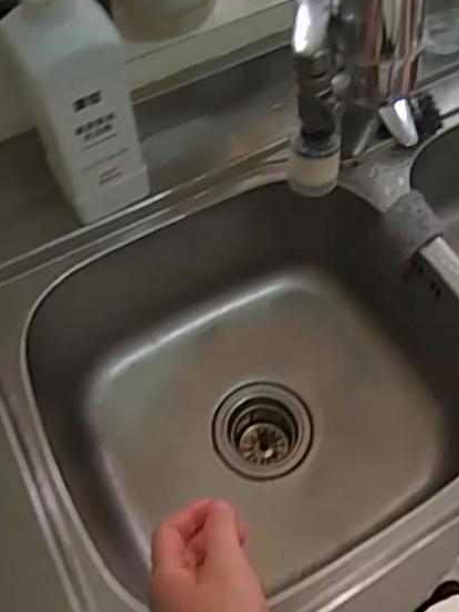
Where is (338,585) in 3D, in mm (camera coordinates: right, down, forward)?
(82, 206, 500)

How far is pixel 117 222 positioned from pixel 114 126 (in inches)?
4.74

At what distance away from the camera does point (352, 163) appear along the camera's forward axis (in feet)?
2.333

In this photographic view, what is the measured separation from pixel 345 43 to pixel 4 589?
1.636ft

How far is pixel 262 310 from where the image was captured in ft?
2.681

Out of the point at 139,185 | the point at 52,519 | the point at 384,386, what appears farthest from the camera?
the point at 384,386

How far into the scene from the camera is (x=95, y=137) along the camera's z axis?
58.1 centimetres

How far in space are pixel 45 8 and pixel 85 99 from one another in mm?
84

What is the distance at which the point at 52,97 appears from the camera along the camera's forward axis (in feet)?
1.752

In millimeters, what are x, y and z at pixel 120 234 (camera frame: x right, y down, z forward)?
(-114, -76, 682)

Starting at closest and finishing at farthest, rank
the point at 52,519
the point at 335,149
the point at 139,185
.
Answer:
the point at 335,149, the point at 52,519, the point at 139,185

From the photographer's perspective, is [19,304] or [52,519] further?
[19,304]

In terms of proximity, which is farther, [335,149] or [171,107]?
[171,107]

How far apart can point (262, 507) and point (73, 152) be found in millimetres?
419

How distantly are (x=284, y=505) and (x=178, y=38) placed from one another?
511mm

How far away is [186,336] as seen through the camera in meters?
0.807

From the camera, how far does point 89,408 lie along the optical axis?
2.506 ft

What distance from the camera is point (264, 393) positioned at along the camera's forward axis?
0.789 m

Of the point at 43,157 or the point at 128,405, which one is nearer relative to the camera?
the point at 43,157

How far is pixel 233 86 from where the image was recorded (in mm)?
721

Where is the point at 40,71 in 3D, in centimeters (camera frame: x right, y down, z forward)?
(-15.2, -18.8, 51.4)

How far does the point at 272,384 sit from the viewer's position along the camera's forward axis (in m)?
0.792

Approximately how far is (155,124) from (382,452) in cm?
44.0
